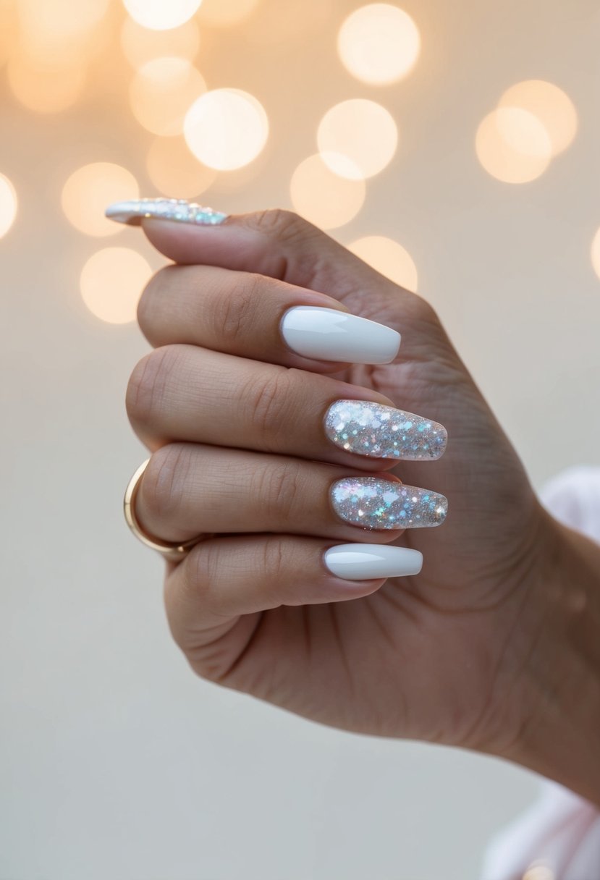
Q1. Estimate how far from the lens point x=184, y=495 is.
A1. 0.214 m

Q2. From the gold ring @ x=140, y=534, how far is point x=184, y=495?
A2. 0.016 m

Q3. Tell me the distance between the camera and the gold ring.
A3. 0.225 m

